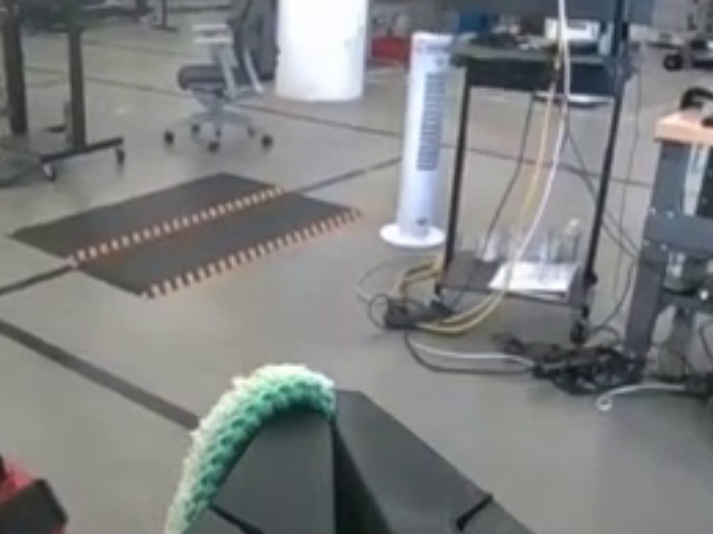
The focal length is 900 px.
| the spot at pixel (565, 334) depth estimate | 328.9 centimeters |
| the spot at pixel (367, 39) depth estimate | 565.0 centimeters |
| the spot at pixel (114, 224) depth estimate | 407.6 centimeters |
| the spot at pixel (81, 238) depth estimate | 385.8 centimeters |
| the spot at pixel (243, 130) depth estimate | 575.1 centimeters |
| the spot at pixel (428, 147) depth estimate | 395.7 centimeters |
